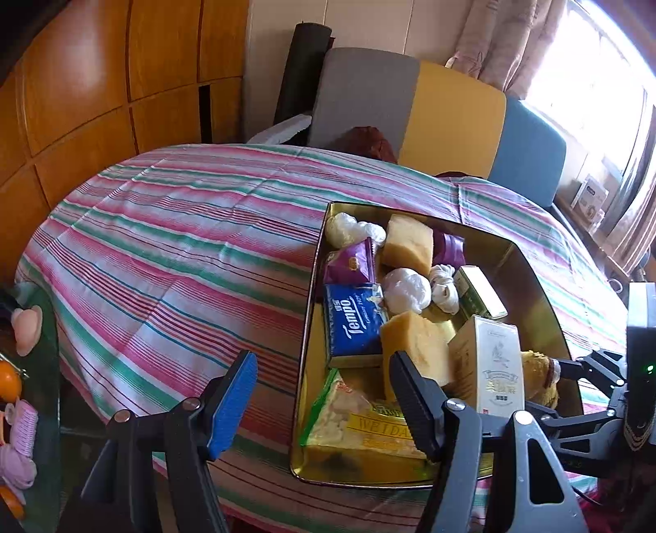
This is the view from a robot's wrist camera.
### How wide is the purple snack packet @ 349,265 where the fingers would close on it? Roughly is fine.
roughly 46 millimeters

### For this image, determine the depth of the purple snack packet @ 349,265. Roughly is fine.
roughly 225 millimeters

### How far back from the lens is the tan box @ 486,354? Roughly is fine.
roughly 158 millimeters

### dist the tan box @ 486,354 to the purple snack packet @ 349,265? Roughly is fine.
roughly 140 millimeters

